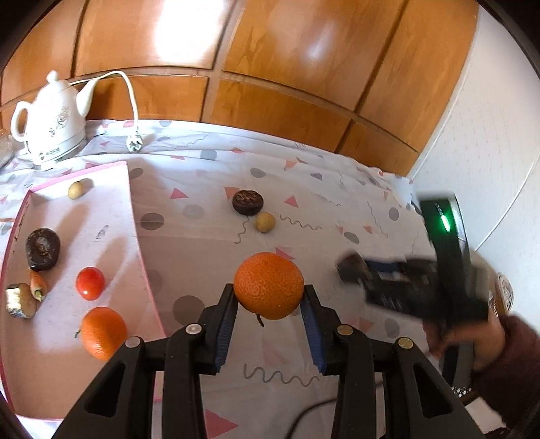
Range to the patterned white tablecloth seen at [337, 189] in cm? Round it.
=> 43 centimetres
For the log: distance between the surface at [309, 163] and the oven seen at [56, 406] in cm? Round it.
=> Not in view
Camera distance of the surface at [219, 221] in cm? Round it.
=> 26 centimetres
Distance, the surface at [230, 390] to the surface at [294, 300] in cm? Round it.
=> 10 centimetres
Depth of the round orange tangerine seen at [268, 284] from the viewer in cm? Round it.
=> 10 centimetres
